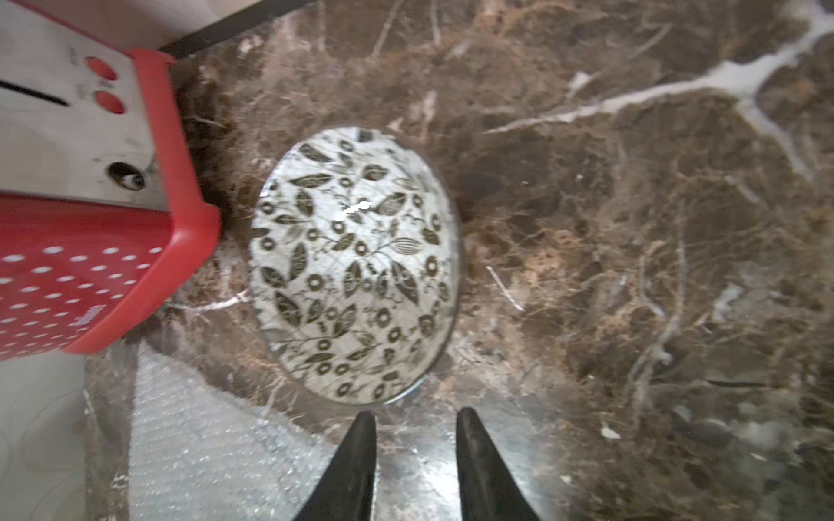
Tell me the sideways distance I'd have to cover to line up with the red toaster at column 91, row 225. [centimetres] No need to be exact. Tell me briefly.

Should be 19 centimeters left.

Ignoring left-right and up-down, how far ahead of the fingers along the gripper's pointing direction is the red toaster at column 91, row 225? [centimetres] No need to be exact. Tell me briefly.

Roughly 10 centimeters.

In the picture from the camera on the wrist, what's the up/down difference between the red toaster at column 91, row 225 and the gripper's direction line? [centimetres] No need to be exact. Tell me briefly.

Around 3 centimeters up, I think.

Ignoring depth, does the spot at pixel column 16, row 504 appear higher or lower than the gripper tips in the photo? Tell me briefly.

The spot at pixel column 16, row 504 is lower in the photo.

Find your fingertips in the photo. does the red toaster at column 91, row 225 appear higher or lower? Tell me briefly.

The red toaster at column 91, row 225 is higher in the photo.

